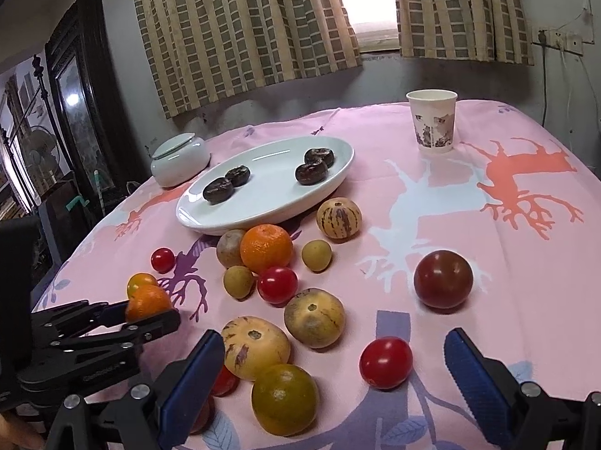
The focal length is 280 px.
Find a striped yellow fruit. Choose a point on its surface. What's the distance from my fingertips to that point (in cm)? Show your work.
Where the fingertips would meet: at (338, 331), depth ≈ 12.9 cm
Striped yellow fruit: at (338, 217), depth ≈ 24.8 cm
Forward = object depth - fingertip depth = 24.8 - 12.9 = 11.9 cm
Right of the fingertips ≈ 0.1 cm
Down from the fingertips ≈ -6.9 cm
Straight-line distance = √(forward² + right² + down²) = √(11.9² + 0.1² + (-6.9)²) = 13.8 cm
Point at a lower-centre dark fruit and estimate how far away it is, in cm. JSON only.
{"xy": [442, 278], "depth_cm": 16.8}
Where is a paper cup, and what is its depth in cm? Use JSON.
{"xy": [432, 106], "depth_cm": 31.3}
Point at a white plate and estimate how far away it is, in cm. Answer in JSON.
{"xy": [272, 196], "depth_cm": 35.4}
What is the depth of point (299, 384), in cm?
13.4
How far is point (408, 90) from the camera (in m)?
0.91
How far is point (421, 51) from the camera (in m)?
0.71
